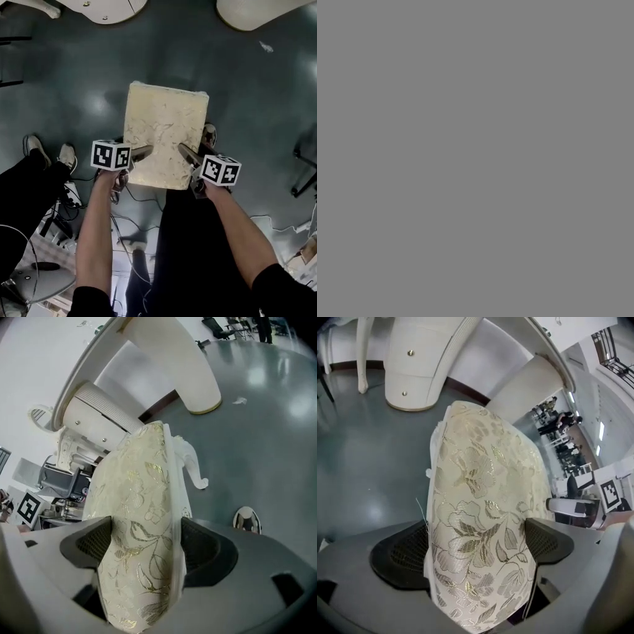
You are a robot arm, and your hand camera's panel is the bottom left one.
Measured from the camera, the surface at <177, 388> is 497 mm away.
The surface at <208, 459> appears at a camera distance of 476 mm.
Measured point to point, the surface at <161, 413> and the surface at <208, 459> are 726 mm apart.
For the surface at <161, 413> versus the surface at <223, 411>, the deeper object is the surface at <161, 413>.
In this image, the depth of the surface at <193, 394> is roughly 484 mm.
